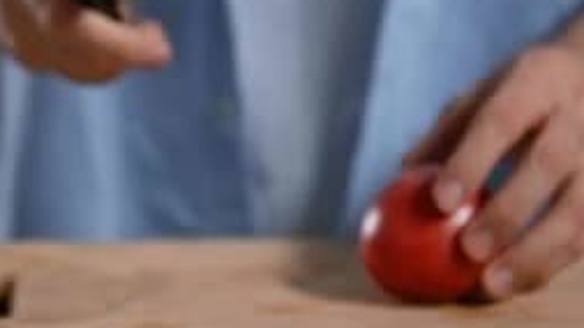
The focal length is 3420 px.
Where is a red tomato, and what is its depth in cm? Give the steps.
Pixel: (418, 241)
Endpoints: (393, 181), (444, 301)
Span in pixels = √((444 - 393)² + (301 - 181)²) = 130 px
Actual span ≈ 6.8 cm
Distance from the camera = focal length × actual span / span in pixels = 3420 × 6.8 / 130 = 178.9 cm
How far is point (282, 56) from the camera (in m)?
2.071
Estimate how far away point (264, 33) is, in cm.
206.8
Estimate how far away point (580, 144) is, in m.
1.822
